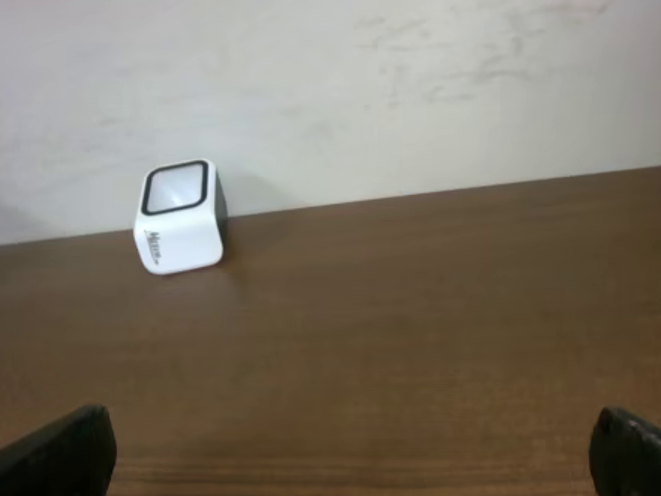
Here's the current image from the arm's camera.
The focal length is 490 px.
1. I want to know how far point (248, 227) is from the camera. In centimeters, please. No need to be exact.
approx. 63 cm
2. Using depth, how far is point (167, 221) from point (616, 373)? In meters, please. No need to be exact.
approx. 0.44 m
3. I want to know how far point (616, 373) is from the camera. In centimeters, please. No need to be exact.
approx. 31 cm
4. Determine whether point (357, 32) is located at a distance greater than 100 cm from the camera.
no
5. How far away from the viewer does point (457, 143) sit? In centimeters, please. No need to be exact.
approx. 59 cm
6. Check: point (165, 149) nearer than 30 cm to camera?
no
